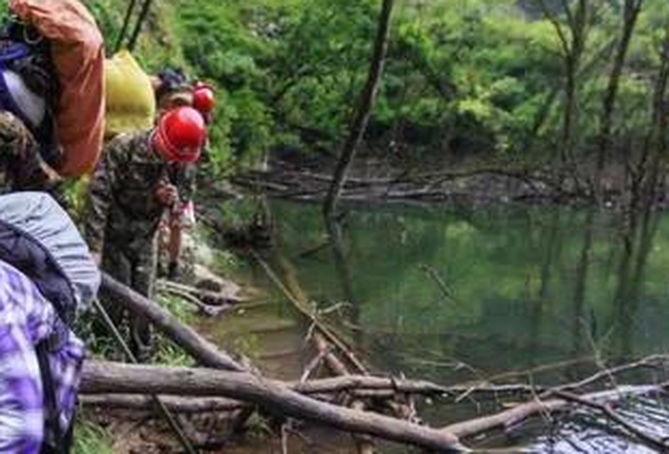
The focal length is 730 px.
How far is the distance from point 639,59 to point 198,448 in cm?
2993

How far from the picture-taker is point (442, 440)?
449 cm

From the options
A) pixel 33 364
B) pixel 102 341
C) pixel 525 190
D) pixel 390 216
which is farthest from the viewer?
pixel 525 190

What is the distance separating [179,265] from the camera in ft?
25.4

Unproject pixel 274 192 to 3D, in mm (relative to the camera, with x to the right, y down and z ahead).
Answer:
(-1591, -793, 18290)

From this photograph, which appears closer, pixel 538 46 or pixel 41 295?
pixel 41 295

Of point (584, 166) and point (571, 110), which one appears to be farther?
point (584, 166)

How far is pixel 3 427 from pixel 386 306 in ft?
25.2

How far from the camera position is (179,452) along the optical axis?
4.27 metres

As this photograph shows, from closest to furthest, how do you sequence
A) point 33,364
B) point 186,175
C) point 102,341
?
1. point 33,364
2. point 102,341
3. point 186,175

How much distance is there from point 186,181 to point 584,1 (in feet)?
56.1

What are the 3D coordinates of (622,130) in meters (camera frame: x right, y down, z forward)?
(9.32, -3.02, 26.94)

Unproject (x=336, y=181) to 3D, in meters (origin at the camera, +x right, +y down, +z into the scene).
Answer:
(-0.05, -0.70, 12.44)

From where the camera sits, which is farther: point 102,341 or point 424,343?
point 424,343

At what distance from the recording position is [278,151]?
22045 mm

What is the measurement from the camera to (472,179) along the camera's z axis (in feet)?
80.7

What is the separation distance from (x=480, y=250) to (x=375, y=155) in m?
12.7

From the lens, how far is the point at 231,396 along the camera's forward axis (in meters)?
4.04

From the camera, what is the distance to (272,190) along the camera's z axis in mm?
18019

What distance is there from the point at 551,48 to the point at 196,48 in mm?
13325

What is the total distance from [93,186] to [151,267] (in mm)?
865

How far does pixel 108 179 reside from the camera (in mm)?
5154

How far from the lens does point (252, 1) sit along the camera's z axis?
78.9 feet
